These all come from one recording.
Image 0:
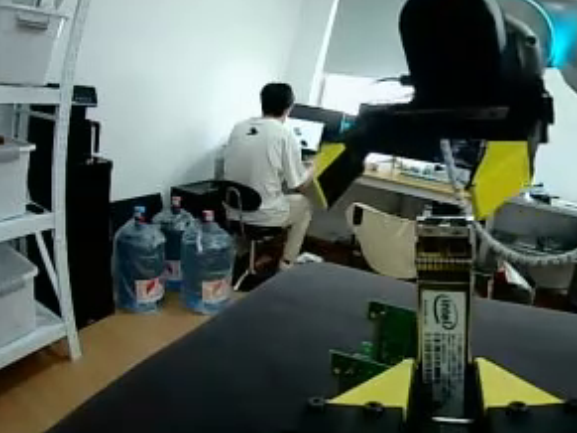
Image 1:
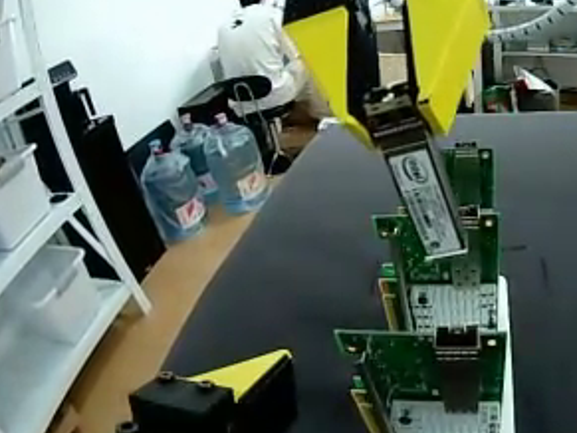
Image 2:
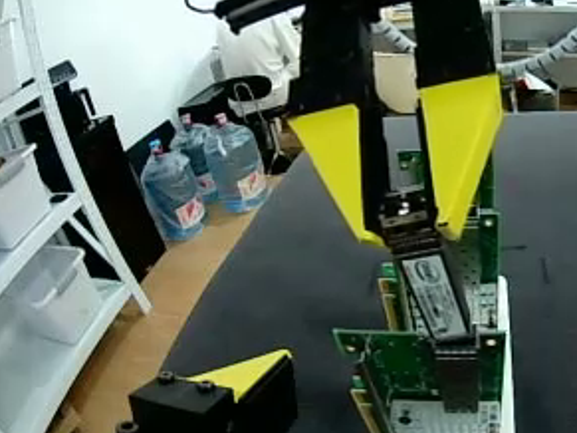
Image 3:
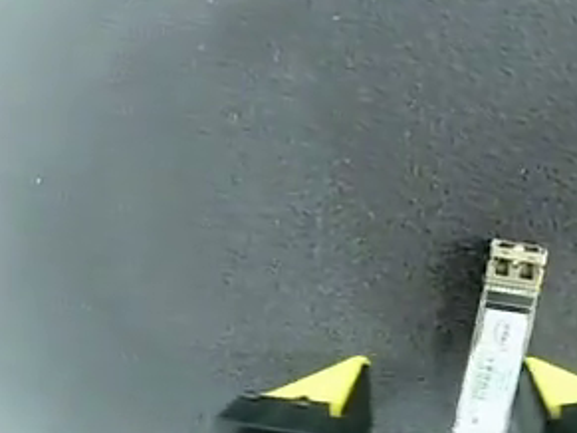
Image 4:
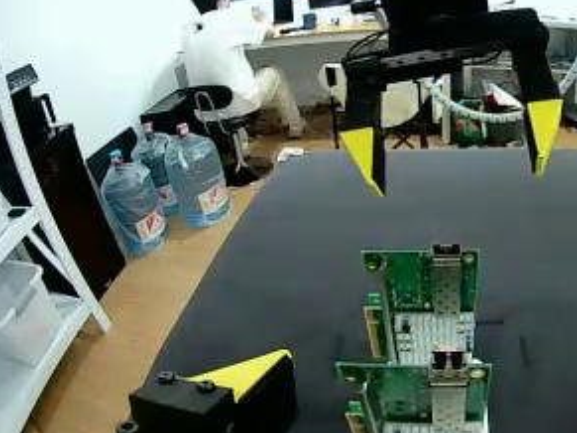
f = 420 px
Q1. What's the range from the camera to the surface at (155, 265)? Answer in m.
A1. 1.91 m.

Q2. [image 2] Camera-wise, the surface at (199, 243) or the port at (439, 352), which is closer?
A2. The port at (439, 352).

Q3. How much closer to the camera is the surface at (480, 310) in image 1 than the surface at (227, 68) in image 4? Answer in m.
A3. 1.97 m.

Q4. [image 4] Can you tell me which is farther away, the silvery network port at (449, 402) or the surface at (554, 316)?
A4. The surface at (554, 316).

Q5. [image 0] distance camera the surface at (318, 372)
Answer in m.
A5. 0.44 m.

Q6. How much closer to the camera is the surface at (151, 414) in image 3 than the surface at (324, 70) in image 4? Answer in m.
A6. 1.64 m.

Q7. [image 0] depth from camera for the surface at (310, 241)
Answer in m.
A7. 3.35 m.

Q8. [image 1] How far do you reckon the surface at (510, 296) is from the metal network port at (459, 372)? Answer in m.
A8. 0.23 m.

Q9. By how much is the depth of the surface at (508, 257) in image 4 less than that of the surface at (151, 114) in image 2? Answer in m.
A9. 1.99 m.

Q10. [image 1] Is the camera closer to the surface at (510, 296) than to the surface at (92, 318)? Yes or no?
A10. Yes.

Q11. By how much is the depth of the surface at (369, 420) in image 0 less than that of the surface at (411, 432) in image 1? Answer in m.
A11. 0.09 m.

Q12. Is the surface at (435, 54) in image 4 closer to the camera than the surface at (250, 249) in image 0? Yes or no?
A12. Yes.

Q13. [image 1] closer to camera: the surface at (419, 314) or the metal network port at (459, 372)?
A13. The metal network port at (459, 372).

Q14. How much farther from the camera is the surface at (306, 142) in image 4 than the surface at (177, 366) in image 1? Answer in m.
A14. 2.41 m.

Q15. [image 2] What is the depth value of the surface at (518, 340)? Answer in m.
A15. 0.28 m.

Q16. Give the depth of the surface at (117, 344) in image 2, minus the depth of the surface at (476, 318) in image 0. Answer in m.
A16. 0.98 m.

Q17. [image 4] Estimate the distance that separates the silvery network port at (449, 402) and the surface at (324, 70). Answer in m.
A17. 1.78 m.

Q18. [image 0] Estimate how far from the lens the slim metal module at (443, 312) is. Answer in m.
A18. 0.10 m.

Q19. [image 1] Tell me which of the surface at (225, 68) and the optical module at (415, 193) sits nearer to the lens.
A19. The optical module at (415, 193).

